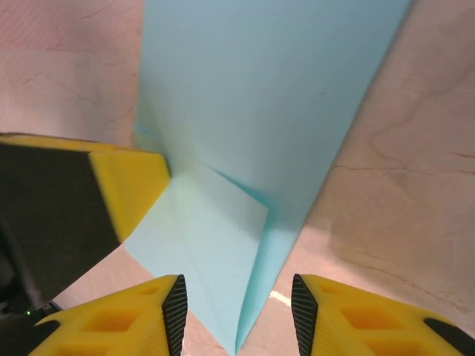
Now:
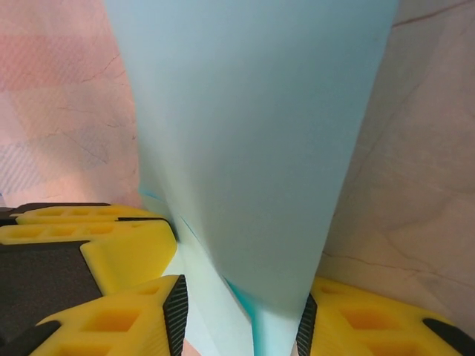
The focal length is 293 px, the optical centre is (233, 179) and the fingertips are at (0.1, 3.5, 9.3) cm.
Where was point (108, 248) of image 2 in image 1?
[114, 160]
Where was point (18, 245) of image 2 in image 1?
[24, 147]
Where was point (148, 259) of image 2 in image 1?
[144, 185]
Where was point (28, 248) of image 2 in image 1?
[35, 153]
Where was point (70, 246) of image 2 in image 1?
[77, 154]
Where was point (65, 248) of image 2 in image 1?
[74, 155]
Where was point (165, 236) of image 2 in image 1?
[161, 168]
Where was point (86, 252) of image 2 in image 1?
[94, 159]
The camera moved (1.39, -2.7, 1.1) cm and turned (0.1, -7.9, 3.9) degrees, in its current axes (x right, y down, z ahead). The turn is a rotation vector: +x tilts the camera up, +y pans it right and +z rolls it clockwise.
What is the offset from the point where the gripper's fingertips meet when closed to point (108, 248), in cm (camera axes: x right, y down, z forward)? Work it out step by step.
Same point in image 1: (114, 160)
Lens distortion: small
Without the rotation = (114, 160) rotated by (-0.1, 7.9, -3.9) degrees = (158, 168)
Shift in y = 168 - 248 = -80 px
Pixels from centre = 168 - 179 = -11 px
Depth = (focal length * move down - pixels from centre * move ahead) / shift = (293 * (-2.7) - (-11) * 1.1) / (-80) = (-791.1 - (-12.1)) / (-80) = -779 / (-80) = 9.7 cm
Right of the camera = (x - centre x) * depth / focal length = (108 - 233) * 9.7 / 293 = -4.1 cm
Down from the camera = (y - centre y) * depth / focal length = (248 - 179) * 9.7 / 293 = 2.3 cm
From the fingertips = (right, down, depth) - fingertips = (-4.1, 2.3, 9.7) - (0.1, 3.5, 9.3) = (-4.2, -1.2, 0.4) cm
Between the fingers? maybe
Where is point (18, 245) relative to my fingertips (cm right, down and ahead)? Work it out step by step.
Same point in image 1: (24, 147)
Lens distortion: small
Without the rotation = (24, 147) rotated by (-0.1, 7.9, -3.9) degrees = (78, 162)
Shift in y = 162 - 245 = -83 px
Pixels from centre = 162 - 179 = -17 px
Depth = (focal length * move down - pixels from centre * move ahead) / shift = (293 * (-2.7) - (-17) * 1.1) / (-83) = (-791.1 - (-18.7)) / (-83) = -772.4 / (-83) = 9.3 cm
Right of the camera = (x - centre x) * depth / focal length = (18 - 233) * 9.3 / 293 = -6.8 cm
Down from the camera = (y - centre y) * depth / focal length = (245 - 179) * 9.3 / 293 = 2.1 cm
From the fingertips = (right, down, depth) - fingertips = (-6.8, 2.1, 9.3) - (0.1, 3.5, 9.3) = (-6.9, -1.4, 0.0) cm
Between the fingers? no
